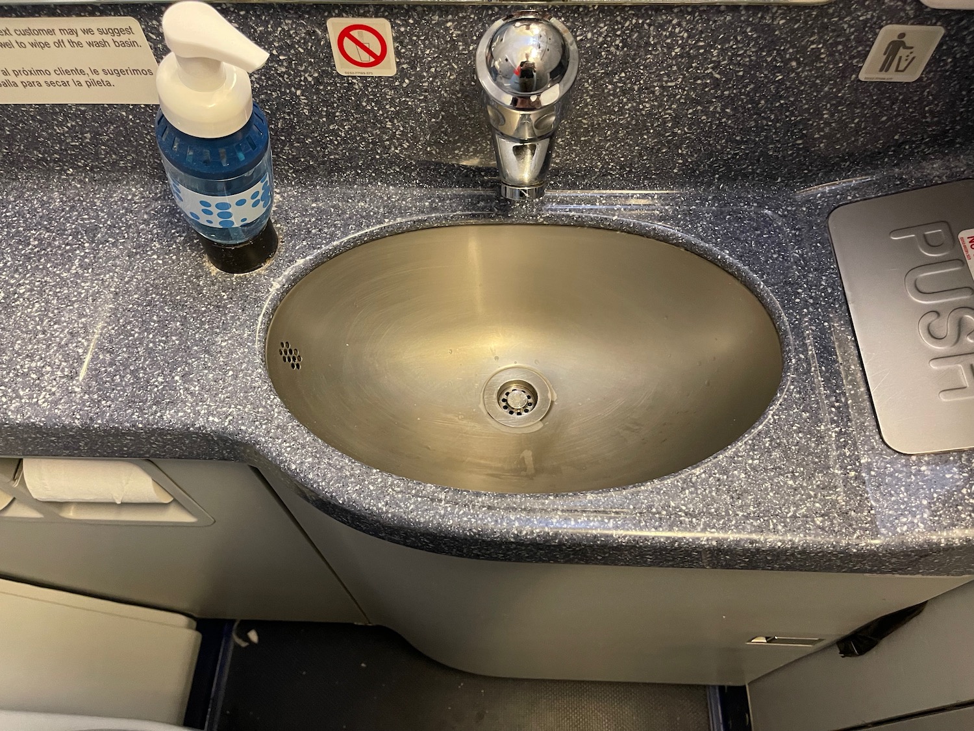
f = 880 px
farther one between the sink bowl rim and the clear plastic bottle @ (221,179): the sink bowl rim
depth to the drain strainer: 23 inches
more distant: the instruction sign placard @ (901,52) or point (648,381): point (648,381)
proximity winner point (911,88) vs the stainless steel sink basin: point (911,88)
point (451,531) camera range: 17 inches
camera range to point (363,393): 22 inches
